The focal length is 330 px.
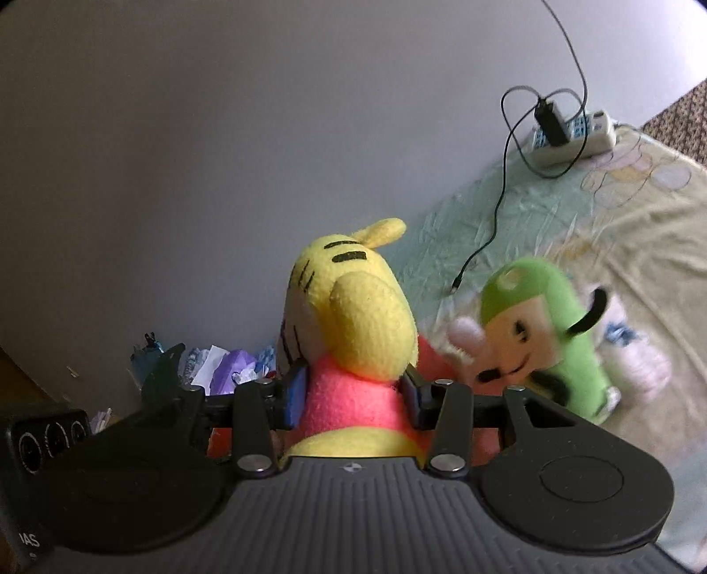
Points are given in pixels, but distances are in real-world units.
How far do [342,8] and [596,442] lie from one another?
660mm

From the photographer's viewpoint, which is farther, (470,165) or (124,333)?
(124,333)

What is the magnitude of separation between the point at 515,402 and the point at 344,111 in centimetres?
60.4

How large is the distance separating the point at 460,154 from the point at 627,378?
53.7 centimetres

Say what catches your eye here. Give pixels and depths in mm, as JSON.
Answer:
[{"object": "bed sheet", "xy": [619, 230], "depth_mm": 290}, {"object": "yellow plush toy", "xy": [354, 327], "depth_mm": 111}, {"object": "green plush toy", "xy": [544, 336], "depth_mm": 171}]

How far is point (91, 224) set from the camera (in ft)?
2.38

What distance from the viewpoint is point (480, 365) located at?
9.63 inches

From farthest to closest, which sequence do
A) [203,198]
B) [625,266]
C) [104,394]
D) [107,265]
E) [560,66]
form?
[104,394] > [107,265] > [203,198] > [560,66] > [625,266]

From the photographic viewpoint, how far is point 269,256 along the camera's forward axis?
2.499 ft

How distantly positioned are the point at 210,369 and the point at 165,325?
1.006ft

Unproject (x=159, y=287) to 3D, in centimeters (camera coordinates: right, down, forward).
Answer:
(-57.5, 0.4, 84.6)

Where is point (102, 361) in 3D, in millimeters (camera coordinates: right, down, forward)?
(-1135, 338, 1130)

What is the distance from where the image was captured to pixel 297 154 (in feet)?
2.02

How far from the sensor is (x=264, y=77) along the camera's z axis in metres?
0.52

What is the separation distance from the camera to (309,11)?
43.7 cm

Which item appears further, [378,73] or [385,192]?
[385,192]

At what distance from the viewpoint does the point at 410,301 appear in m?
0.51

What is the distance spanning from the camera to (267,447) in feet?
0.20
